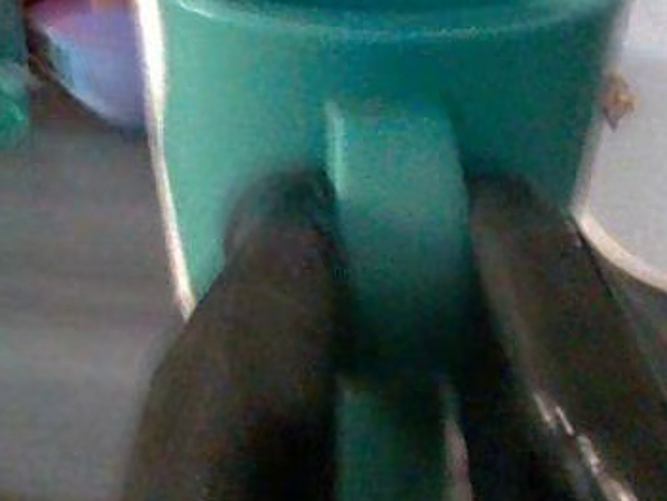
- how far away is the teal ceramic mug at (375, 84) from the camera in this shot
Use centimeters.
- 8.5 cm
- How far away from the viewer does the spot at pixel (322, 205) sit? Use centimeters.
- 7.8 cm
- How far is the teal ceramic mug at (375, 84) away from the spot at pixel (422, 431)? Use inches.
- 1.5 in
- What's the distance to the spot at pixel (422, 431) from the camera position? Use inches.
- 3.3 in
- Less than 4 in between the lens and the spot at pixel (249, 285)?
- yep
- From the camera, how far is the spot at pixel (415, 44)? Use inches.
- 3.2 in
